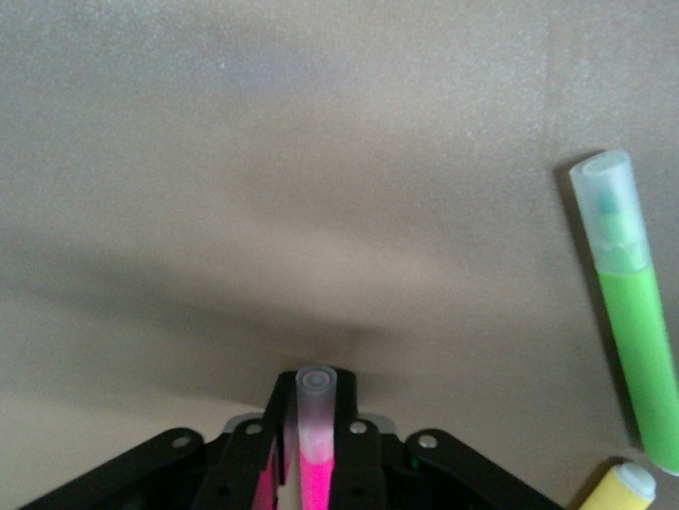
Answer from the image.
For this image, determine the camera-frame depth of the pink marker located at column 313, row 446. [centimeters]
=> Somewhere near 15.2 centimeters.
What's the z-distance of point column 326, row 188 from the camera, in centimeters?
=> Close to 12.8 centimeters.
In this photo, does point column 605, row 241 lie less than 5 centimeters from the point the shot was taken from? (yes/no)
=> no
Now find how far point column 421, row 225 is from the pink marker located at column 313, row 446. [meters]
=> I get 0.090 meters.
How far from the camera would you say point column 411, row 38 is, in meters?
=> Its depth is about 0.111 meters.
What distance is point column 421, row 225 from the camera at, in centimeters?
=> I'd say 13.2 centimeters.
